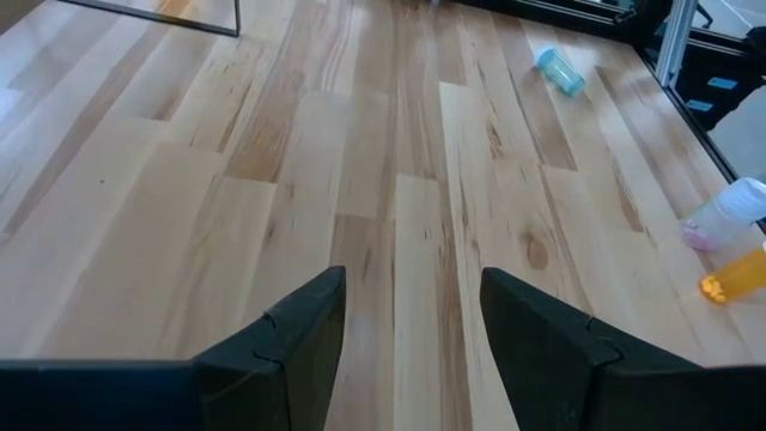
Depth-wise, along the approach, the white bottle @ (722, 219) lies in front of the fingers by 0.195 metres.
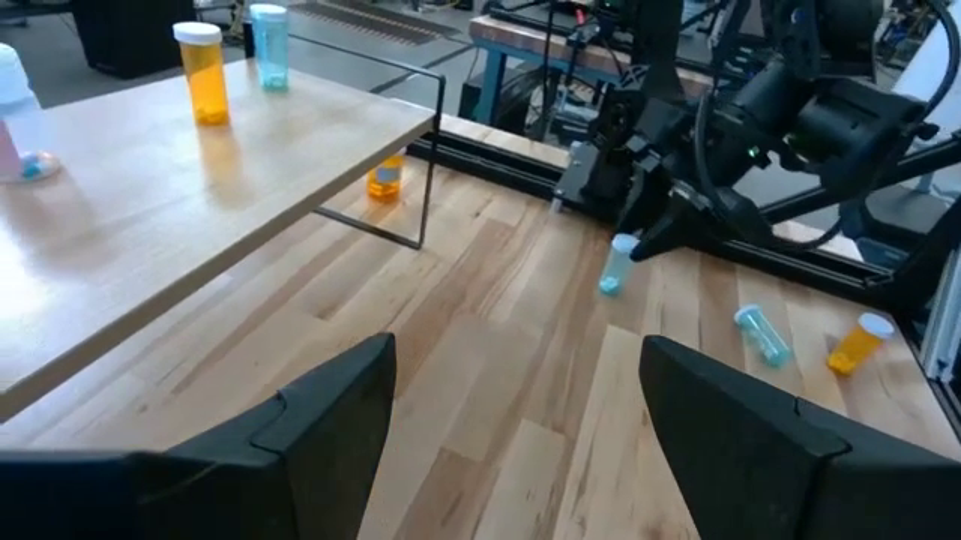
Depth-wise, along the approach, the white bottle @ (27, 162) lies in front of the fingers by 0.159 metres.
